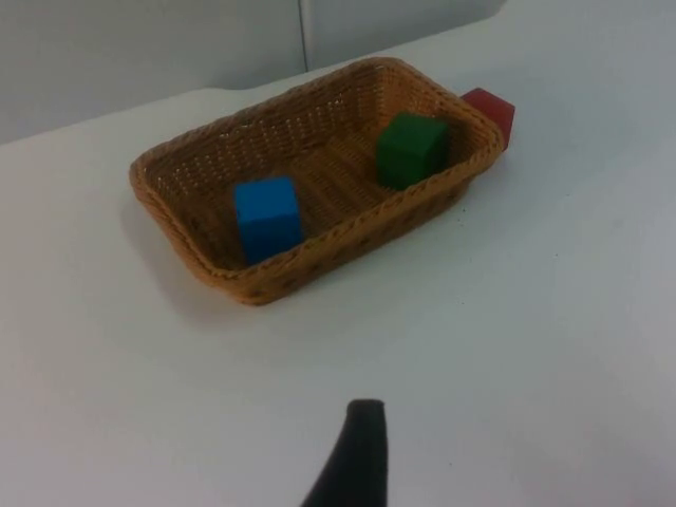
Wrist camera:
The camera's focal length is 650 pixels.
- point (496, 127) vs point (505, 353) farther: point (496, 127)
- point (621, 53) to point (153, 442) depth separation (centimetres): 31.4
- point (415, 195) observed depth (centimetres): 51.5
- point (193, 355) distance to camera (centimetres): 49.8
